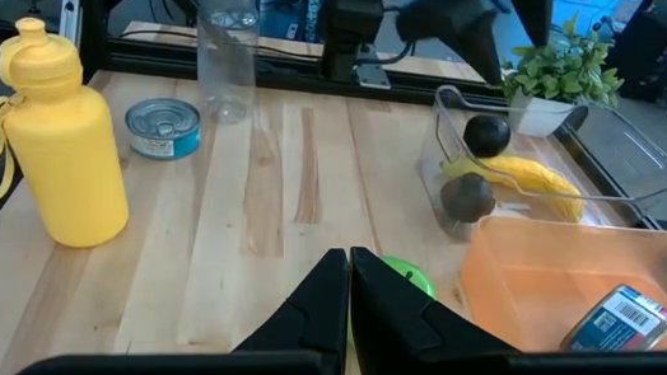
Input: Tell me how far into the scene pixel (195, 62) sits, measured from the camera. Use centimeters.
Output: 64 cm
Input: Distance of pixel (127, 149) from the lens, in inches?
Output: 19 in
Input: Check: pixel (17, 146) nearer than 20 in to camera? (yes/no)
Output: Yes
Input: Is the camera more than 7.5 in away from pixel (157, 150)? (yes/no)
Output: Yes
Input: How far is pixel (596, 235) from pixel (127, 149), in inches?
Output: 21 in
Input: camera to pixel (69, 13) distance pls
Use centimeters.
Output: 52 cm
